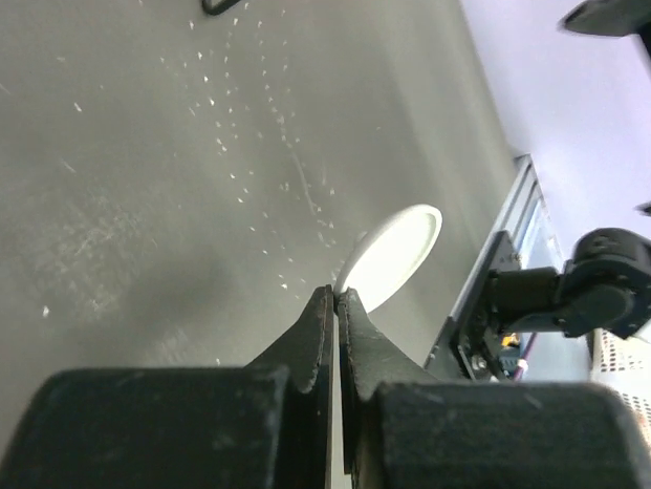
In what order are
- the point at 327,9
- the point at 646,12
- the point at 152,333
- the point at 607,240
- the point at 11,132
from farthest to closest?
the point at 607,240, the point at 327,9, the point at 646,12, the point at 152,333, the point at 11,132

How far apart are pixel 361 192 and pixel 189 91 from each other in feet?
0.45

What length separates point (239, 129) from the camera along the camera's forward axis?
219 mm

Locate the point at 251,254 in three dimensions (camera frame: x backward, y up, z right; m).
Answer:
(-0.213, -0.005, -0.038)

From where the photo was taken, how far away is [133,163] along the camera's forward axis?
0.570ft

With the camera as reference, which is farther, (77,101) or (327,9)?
(327,9)

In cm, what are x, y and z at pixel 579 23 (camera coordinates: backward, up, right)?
(-18.7, 10.3, 11.9)

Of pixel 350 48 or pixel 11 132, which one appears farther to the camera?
pixel 350 48

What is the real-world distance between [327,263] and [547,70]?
0.49 metres

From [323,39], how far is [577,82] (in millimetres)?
436

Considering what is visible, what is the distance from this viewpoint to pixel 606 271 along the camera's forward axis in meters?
0.32

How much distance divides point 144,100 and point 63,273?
0.269ft

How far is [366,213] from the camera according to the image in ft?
0.96

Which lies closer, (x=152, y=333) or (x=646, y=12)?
(x=152, y=333)

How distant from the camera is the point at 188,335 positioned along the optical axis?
181 millimetres

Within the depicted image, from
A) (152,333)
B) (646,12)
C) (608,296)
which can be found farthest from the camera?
(608,296)

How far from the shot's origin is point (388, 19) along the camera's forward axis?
1.185 ft

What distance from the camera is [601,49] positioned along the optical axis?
0.51 m

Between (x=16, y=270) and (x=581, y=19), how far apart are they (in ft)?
0.83

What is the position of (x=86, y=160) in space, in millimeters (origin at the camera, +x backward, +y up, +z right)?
(-160, 33, -93)

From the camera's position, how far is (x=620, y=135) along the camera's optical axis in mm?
552

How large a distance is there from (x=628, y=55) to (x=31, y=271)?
64.7 cm

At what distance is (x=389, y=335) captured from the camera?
0.959 ft
